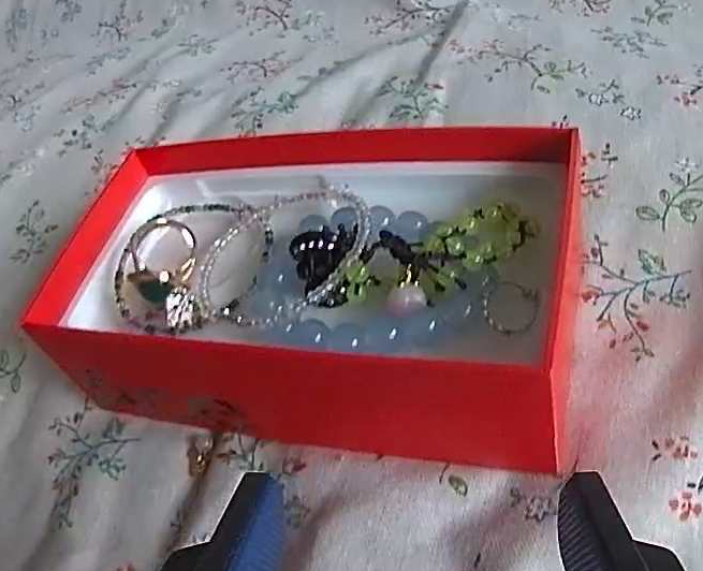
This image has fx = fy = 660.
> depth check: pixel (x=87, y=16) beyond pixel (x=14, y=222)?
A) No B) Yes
B
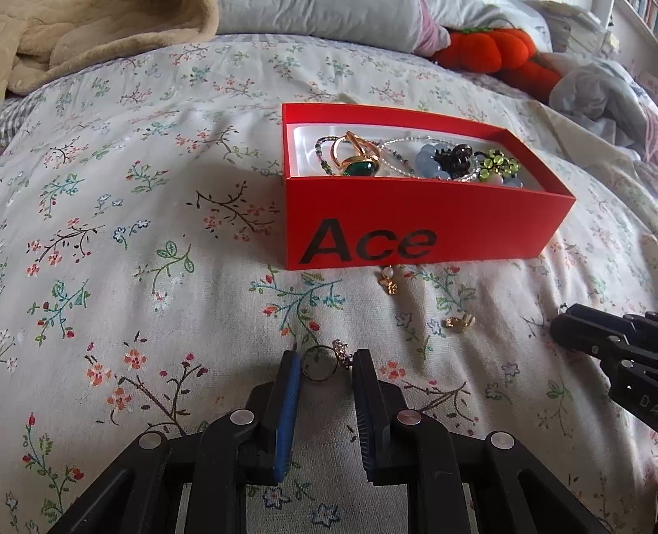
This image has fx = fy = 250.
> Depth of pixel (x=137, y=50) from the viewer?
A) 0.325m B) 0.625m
A
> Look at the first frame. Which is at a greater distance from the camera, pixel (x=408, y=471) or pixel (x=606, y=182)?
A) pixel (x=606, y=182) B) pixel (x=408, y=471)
A
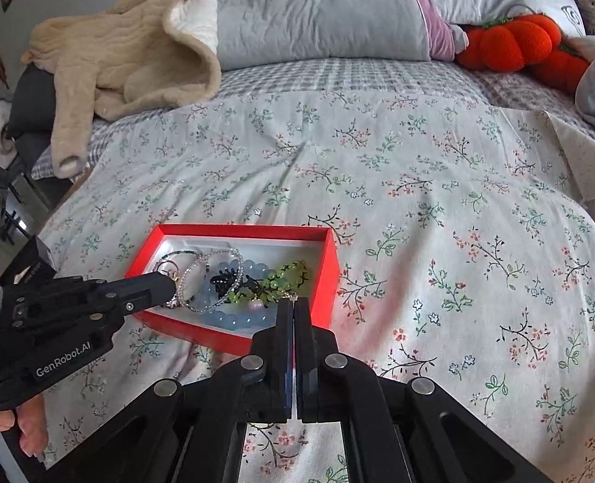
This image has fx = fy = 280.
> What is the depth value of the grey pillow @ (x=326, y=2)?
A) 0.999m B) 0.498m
B
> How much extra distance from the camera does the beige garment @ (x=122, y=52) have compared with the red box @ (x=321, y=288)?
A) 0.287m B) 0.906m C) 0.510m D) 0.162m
C
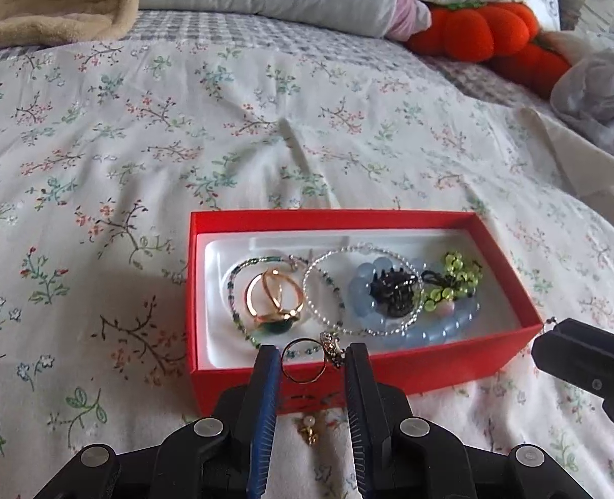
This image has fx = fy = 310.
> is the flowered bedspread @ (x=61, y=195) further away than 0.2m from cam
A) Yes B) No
A
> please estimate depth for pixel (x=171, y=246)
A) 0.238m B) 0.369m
A
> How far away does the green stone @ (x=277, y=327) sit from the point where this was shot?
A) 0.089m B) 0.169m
B
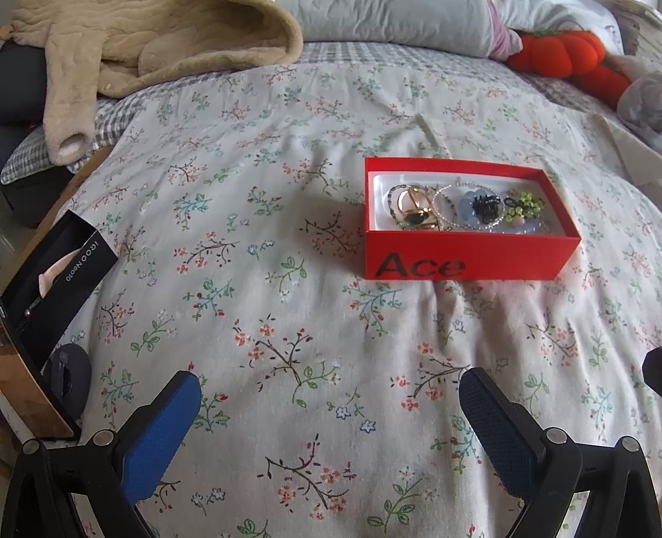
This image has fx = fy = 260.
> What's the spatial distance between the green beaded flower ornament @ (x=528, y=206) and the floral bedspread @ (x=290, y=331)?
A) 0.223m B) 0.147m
A
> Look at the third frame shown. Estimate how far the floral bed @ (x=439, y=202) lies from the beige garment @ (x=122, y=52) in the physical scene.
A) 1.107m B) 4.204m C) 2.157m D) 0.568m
A
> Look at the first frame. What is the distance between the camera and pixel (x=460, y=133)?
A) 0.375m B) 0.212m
B
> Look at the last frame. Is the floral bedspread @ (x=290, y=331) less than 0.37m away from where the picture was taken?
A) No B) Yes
B
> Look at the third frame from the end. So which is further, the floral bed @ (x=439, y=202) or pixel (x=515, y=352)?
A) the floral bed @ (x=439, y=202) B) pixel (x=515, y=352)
A
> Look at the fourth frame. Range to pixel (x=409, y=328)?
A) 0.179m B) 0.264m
A
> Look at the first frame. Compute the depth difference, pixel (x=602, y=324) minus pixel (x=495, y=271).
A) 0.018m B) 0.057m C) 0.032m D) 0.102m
C
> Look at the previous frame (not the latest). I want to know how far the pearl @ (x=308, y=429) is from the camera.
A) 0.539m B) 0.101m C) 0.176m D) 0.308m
C
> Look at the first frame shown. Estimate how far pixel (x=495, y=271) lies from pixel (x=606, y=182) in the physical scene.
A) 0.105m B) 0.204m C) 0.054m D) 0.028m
A
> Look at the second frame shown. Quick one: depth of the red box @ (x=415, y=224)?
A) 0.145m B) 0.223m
A
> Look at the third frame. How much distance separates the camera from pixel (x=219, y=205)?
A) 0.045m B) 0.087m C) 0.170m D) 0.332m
D
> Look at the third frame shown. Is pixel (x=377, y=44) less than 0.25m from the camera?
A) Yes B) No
B
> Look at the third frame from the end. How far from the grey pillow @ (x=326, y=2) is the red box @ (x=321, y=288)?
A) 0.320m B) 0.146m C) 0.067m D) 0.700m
D
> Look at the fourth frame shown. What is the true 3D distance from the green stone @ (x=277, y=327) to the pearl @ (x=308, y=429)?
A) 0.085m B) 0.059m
B
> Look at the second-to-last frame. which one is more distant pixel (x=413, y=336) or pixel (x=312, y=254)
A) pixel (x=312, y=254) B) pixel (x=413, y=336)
A
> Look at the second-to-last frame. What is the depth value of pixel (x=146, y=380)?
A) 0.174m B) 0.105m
A
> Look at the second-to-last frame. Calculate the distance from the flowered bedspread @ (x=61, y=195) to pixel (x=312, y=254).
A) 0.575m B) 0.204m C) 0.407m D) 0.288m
B
